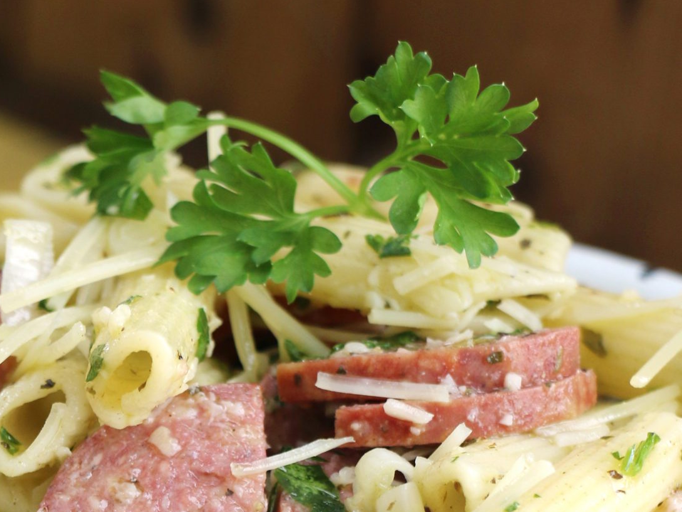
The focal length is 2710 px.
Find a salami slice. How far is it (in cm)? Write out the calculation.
Position in the image: (442, 363)
Endpoints: (278, 379), (577, 350)
Apparent span = √((577 − 278)² + (379 − 350)²) = 300 px
True span ≈ 3.9 cm
Depth = focal length × true span / apparent span = 2710 × 3.9 / 300 = 35.2 cm
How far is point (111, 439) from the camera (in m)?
0.350
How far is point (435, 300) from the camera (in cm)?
36.6
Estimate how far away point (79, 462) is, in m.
0.349
